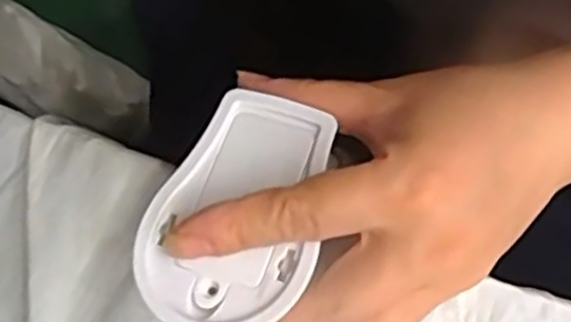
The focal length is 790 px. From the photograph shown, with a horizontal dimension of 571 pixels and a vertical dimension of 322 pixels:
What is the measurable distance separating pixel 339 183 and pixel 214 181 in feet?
0.173

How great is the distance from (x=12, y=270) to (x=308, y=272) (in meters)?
0.145

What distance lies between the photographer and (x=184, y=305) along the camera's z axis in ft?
0.921

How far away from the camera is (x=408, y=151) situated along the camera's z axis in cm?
25.8

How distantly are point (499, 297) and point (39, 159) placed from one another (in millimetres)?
203

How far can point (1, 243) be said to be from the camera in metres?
0.357

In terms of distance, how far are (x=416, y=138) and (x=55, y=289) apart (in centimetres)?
16.9

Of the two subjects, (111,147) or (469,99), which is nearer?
(469,99)

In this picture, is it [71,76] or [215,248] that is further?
[71,76]

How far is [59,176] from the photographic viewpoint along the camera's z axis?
0.356 m

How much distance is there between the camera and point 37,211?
1.145 ft

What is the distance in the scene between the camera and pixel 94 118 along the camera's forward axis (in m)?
1.031

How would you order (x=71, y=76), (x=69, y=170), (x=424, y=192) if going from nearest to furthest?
1. (x=424, y=192)
2. (x=69, y=170)
3. (x=71, y=76)

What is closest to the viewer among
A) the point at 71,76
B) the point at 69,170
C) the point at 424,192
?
the point at 424,192

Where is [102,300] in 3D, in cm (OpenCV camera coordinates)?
(-7.2, 5.6, 34.1)

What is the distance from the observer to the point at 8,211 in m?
0.361

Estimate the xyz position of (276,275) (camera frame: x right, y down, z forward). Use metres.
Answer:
(-0.002, 0.039, 0.278)

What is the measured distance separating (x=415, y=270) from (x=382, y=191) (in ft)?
0.105

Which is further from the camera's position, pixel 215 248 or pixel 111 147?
pixel 111 147

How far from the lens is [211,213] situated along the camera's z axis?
0.273 m

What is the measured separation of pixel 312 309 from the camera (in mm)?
271

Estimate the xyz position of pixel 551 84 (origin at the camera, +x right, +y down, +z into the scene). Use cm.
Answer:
(9.6, -2.7, 27.2)

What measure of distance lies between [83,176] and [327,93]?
0.119 m
